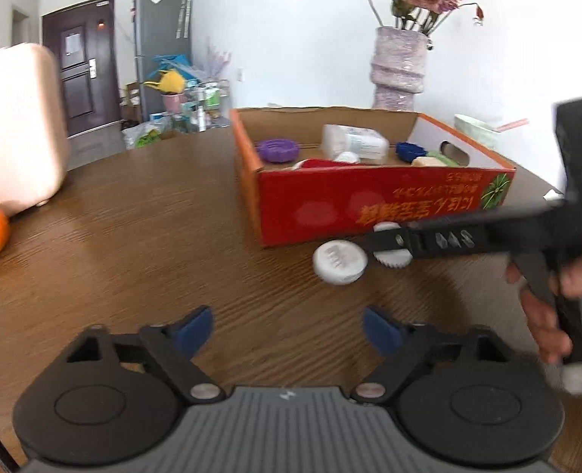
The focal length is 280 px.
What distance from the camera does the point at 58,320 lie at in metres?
0.158

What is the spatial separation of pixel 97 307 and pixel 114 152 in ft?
10.101

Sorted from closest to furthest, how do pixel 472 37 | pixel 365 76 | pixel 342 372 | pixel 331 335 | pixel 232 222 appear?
pixel 342 372, pixel 331 335, pixel 232 222, pixel 472 37, pixel 365 76

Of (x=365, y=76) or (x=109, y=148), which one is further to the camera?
(x=109, y=148)

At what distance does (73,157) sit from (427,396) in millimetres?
3735

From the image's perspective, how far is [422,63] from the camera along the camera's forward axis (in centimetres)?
50.2

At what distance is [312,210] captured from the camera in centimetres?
22.1

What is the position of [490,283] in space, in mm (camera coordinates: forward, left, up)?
(211, -184, -42)

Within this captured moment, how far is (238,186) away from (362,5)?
3.110ft

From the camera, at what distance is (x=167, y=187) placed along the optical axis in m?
0.319

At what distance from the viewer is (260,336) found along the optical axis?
6.73 inches

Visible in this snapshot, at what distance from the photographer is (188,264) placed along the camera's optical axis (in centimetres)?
21.9

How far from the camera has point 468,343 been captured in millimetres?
74

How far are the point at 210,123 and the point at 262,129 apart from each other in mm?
1737

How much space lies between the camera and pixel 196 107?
1807mm

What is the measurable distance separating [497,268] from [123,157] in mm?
549

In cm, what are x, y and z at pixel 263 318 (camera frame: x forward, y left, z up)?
(18.2, 1.9, -5.5)

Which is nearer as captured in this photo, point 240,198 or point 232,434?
point 232,434

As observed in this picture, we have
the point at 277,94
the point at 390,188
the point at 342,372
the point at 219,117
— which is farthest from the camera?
the point at 219,117

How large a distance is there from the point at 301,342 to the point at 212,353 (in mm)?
56

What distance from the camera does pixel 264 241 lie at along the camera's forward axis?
0.229 m

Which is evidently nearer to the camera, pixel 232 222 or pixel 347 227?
pixel 347 227

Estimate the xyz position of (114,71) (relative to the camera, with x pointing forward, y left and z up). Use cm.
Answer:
(308.5, 264.7, 249.5)
